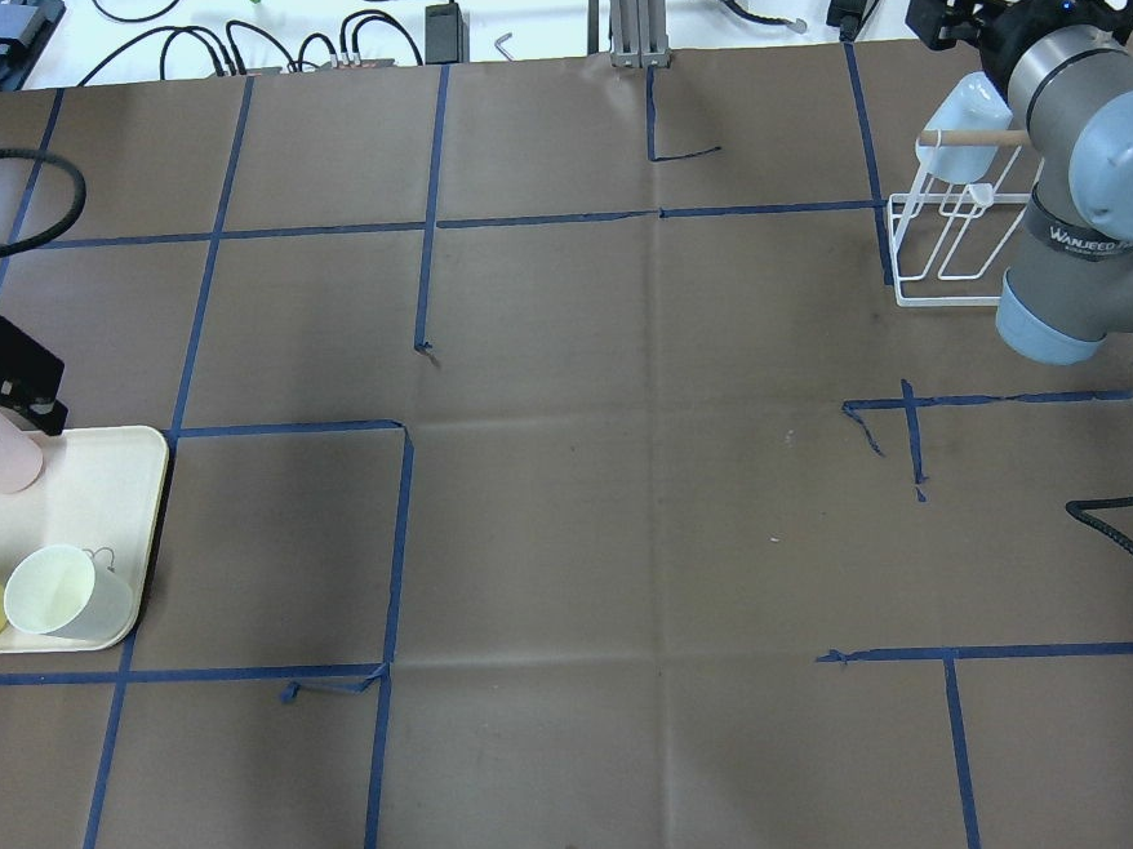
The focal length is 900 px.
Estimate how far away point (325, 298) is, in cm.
96.3
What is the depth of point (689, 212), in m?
0.984
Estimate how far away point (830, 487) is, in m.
0.846
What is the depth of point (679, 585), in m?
0.811
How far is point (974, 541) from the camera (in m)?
0.818
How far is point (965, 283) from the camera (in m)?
0.927
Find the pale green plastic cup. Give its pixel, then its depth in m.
(58, 591), 0.807 m
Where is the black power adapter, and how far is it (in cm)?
(447, 35), 120.2 cm
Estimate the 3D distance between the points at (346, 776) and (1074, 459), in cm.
70.9
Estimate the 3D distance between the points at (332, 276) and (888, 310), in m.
0.591
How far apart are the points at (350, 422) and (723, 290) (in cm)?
40.3
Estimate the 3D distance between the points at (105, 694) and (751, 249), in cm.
74.6
